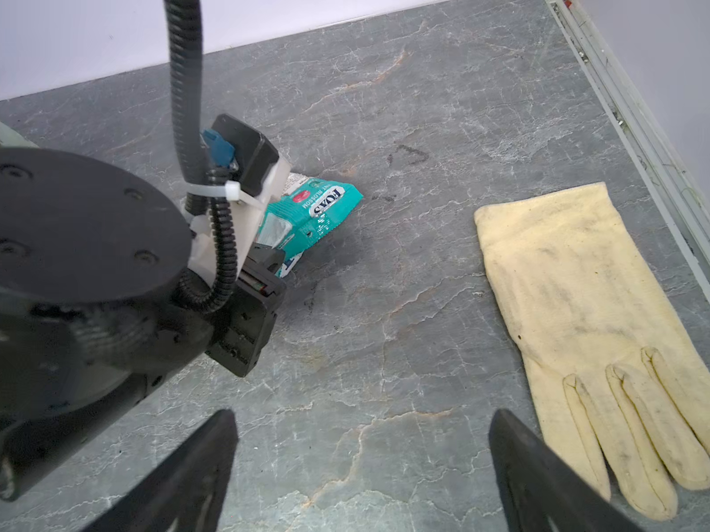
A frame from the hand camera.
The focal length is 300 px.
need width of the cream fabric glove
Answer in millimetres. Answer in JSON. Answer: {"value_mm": 137}
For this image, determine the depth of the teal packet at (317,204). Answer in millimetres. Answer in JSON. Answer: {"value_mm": 295}
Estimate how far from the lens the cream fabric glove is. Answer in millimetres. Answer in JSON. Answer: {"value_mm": 233}
